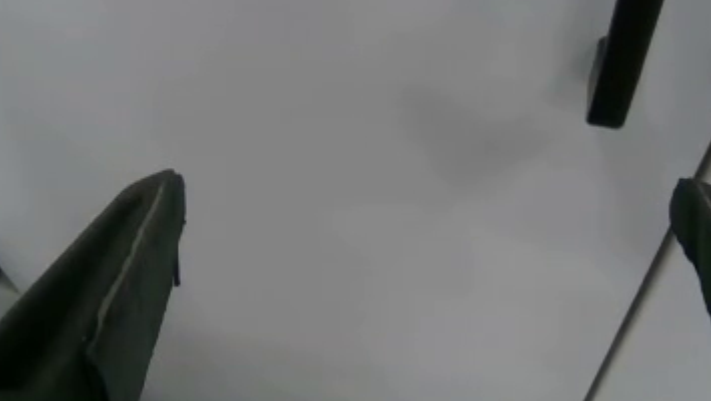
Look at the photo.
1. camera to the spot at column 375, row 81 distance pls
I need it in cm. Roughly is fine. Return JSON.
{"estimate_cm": 24}
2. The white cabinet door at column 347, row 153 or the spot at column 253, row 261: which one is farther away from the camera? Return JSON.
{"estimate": "spot at column 253, row 261"}
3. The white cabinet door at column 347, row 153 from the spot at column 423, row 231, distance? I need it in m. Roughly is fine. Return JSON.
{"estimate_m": 0.05}
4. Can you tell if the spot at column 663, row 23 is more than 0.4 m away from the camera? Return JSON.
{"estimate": false}
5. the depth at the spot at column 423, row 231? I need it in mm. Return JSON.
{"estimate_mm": 298}
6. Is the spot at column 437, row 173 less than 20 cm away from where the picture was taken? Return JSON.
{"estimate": false}
